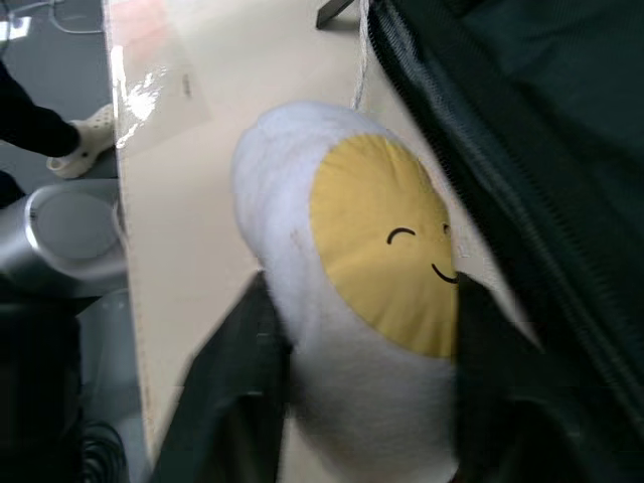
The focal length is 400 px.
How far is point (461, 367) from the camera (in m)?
0.063
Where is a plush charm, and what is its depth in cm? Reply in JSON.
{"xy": [343, 220], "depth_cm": 6.6}
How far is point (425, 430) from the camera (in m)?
0.064
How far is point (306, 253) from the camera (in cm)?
6.4
